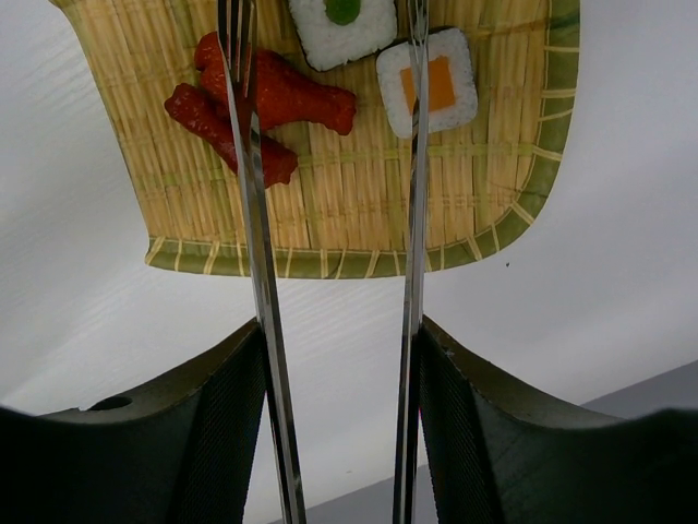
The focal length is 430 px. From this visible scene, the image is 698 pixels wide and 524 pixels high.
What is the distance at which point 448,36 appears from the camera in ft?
0.590

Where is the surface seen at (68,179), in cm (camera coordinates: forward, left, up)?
(22.6, 15.0, 4.6)

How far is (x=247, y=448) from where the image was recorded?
0.116 m

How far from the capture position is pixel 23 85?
8.02 inches

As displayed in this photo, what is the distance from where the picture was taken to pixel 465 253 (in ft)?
0.729

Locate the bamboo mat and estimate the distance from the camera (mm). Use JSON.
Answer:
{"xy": [360, 209], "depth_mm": 227}

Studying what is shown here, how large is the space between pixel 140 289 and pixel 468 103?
21.4 centimetres

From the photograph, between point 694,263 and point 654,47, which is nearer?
point 654,47

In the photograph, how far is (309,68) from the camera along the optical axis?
0.196 m

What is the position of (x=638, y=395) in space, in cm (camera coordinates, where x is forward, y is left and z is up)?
(32.7, -22.4, -10.1)

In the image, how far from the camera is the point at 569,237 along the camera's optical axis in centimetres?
25.8

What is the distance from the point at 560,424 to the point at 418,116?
156mm

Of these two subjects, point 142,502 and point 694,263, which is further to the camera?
point 694,263

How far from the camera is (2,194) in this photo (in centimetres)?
22.9

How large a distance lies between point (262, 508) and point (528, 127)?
36.6 centimetres

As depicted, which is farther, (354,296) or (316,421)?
(316,421)

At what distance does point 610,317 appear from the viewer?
290 mm

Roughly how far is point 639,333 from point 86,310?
37.2 centimetres
